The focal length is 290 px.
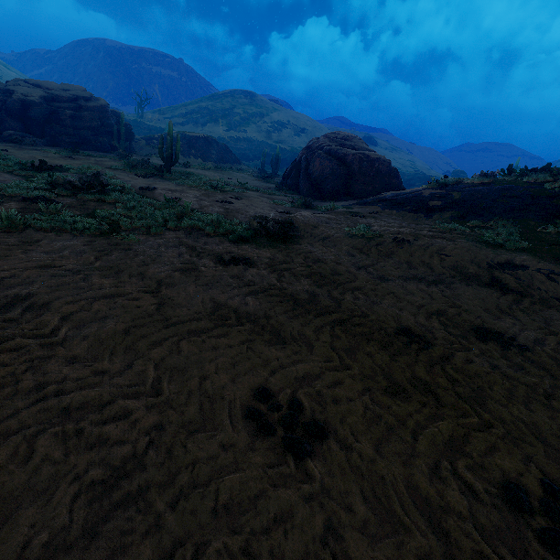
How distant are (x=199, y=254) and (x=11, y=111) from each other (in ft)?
85.6

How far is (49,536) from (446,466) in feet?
8.73

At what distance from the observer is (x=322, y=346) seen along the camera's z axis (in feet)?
11.7

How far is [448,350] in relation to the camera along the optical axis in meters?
3.91

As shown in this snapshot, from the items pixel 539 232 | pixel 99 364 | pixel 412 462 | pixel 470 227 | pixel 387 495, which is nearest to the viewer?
pixel 387 495

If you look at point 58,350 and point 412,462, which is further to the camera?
point 58,350

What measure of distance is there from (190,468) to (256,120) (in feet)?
266

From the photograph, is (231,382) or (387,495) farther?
(231,382)

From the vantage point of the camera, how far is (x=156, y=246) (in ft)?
19.8

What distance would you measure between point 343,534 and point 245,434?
0.91 meters

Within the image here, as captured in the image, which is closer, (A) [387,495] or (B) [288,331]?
(A) [387,495]

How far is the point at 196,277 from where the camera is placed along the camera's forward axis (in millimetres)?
4893

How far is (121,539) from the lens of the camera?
1.61m

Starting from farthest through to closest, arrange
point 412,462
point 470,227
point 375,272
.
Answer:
point 470,227 > point 375,272 > point 412,462

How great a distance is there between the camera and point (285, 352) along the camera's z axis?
3353mm

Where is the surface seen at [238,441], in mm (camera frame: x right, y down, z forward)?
(-322, 1243, 2262)

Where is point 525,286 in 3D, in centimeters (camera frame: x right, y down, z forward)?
(507, 14, 606)

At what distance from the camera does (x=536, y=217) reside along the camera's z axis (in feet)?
30.7

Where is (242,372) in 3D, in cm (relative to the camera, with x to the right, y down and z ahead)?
(-39, 94, 298)

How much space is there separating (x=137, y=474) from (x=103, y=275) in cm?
335

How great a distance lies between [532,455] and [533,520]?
2.29 feet

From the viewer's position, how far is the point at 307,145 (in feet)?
73.3

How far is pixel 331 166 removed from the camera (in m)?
18.4
